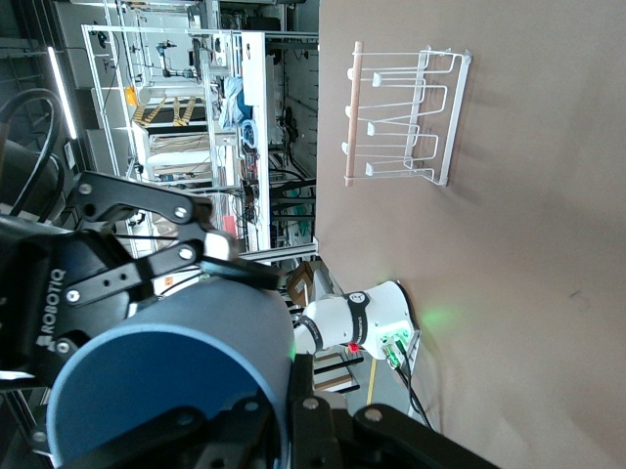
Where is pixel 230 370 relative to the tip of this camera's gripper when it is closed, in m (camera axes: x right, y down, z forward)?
(-0.033, 0.009, 0.029)

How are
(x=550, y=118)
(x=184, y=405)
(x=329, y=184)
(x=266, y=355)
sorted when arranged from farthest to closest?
(x=329, y=184)
(x=550, y=118)
(x=184, y=405)
(x=266, y=355)

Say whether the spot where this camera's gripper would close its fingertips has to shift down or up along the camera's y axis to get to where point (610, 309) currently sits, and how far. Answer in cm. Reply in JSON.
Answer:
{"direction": "down", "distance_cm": 2.9}

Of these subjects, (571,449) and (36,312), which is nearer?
(36,312)

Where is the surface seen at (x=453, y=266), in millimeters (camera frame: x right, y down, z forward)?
(268, 59, 735)

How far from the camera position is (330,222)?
55.48 inches

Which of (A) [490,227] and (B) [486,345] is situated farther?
(B) [486,345]

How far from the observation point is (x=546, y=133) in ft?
1.668

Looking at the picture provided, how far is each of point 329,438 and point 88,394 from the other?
0.092 metres

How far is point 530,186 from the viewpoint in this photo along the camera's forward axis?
543 mm

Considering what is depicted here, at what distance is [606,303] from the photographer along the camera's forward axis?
0.456 metres

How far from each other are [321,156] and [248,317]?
130.2 cm

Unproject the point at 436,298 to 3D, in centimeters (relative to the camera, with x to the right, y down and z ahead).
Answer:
(25.8, 13.3, 80.5)

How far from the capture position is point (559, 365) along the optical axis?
20.88 inches

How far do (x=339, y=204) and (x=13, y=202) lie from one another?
1099mm

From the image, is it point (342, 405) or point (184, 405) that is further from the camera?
point (184, 405)

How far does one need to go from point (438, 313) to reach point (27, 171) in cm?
75.0

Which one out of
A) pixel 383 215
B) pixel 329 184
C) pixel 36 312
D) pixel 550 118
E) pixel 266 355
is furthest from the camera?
pixel 329 184

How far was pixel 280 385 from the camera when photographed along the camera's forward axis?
122 mm

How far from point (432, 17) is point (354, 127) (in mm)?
259

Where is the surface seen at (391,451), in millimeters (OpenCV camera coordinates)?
(20, 56, 98)

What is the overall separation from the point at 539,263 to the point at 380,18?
0.662 meters

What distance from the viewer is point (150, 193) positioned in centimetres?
20.9

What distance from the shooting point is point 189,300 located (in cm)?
14.0

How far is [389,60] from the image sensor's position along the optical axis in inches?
33.84

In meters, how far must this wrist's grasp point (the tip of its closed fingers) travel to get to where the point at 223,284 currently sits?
0.048

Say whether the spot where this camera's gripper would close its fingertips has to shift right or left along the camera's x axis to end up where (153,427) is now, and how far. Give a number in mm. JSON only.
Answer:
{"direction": "left", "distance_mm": 35}
